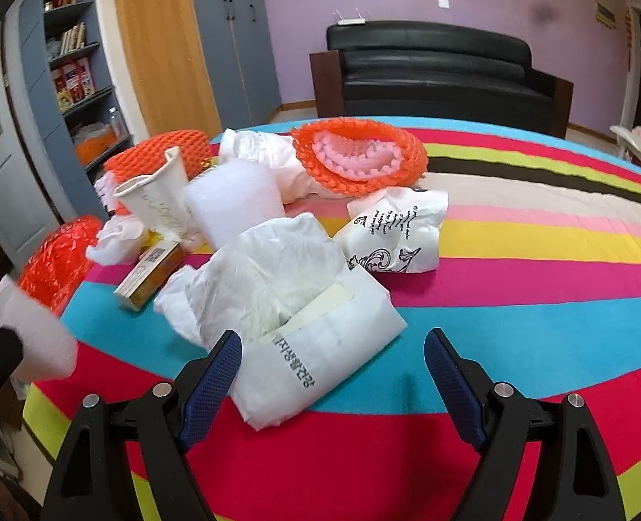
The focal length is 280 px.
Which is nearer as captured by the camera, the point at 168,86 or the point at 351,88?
the point at 168,86

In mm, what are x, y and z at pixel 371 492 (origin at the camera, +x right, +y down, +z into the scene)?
(21, 101, 87)

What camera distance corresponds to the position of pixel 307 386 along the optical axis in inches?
4.40

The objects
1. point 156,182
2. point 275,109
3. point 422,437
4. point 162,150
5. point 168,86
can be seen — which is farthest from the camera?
point 275,109

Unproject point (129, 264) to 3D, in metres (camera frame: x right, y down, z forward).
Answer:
(-0.182, 0.004, 0.215)

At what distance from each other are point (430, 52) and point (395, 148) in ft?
7.006

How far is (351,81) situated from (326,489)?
175.6 cm

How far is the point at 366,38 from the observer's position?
155.3 cm

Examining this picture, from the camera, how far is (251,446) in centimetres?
10.9

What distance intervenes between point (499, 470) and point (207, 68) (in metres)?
1.557

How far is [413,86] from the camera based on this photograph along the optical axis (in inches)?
52.14

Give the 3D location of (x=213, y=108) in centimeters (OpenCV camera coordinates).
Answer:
(-56.4, -78.9, 119.9)

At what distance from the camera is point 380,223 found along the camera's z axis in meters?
0.145

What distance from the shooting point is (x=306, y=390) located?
111 mm

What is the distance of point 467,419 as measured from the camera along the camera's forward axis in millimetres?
63

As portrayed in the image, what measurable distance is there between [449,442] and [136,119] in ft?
5.957

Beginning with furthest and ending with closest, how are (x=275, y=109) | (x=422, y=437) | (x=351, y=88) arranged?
(x=275, y=109), (x=351, y=88), (x=422, y=437)

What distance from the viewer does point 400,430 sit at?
10.6 centimetres

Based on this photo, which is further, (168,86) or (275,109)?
(275,109)

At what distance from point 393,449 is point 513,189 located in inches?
10.59

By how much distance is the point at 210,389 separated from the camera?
0.262 feet

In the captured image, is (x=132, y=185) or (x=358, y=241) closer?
(x=358, y=241)

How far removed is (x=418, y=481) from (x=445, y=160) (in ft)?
1.026
